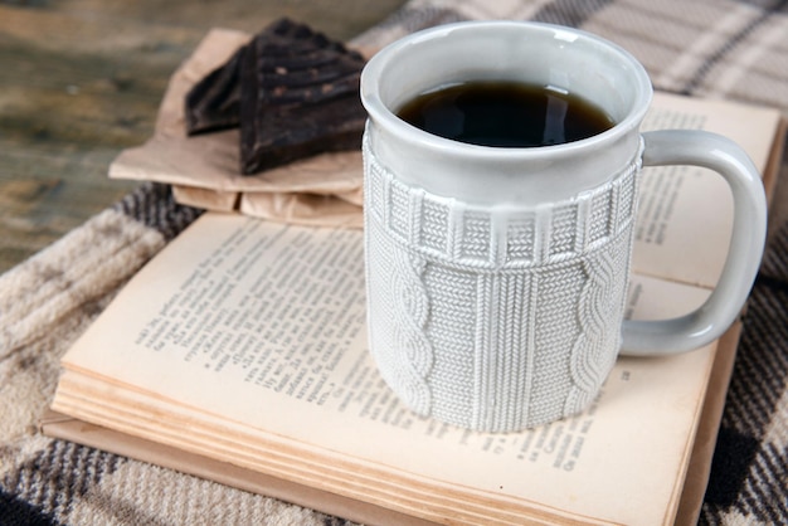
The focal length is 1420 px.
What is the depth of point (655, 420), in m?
0.461
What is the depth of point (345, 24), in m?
0.756
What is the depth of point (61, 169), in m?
0.613
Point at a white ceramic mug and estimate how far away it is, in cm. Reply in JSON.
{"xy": [524, 229], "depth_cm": 40.7}
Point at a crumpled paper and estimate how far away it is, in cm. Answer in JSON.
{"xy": [220, 160], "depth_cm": 57.2}
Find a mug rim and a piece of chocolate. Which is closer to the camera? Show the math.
Mug rim: at (496, 151), depth ≈ 39.5 cm
Piece of chocolate: at (297, 97), depth ≈ 56.4 cm
Comparison: 39.5 < 56.4
Closer to the camera: mug rim
